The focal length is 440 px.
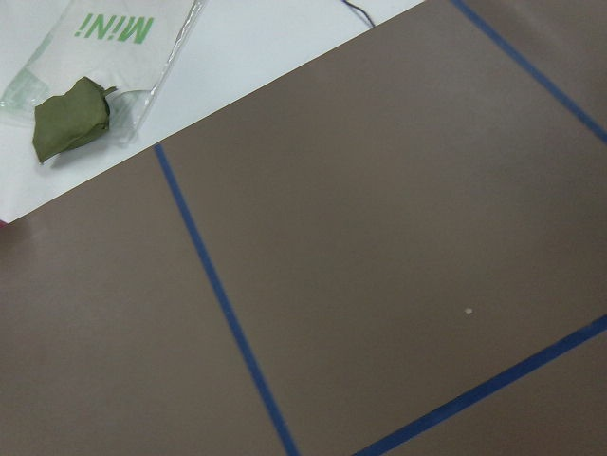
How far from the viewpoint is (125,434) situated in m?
0.397

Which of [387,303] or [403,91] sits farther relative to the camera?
[403,91]

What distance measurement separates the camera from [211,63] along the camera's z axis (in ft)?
2.248

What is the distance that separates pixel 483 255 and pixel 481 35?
0.262 metres

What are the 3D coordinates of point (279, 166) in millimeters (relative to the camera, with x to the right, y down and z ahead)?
(-27, -69, 478)

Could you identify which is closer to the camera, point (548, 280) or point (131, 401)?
point (548, 280)

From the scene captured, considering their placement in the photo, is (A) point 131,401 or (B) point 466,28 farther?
(B) point 466,28

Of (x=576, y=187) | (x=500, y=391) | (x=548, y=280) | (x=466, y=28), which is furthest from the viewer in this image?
(x=466, y=28)

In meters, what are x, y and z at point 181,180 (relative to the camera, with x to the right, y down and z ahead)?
(-0.138, -0.057, 0.498)

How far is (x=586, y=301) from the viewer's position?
0.360 metres

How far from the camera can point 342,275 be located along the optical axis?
16.31 inches

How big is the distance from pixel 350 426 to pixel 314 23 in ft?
1.913

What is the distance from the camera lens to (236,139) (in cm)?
50.5

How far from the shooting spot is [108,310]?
0.451m

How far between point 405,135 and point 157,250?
28.7 cm

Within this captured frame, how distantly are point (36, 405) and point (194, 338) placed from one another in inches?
6.69

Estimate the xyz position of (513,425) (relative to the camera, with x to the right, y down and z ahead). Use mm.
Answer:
(159, 148, 334)

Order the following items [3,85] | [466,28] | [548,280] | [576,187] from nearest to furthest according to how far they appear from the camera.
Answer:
1. [548,280]
2. [576,187]
3. [466,28]
4. [3,85]

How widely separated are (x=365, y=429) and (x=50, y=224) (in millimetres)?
413

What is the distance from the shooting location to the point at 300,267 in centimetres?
42.6

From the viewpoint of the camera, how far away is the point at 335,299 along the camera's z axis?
40.6cm

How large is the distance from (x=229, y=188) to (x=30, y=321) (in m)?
0.252

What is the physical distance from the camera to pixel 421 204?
0.426 metres
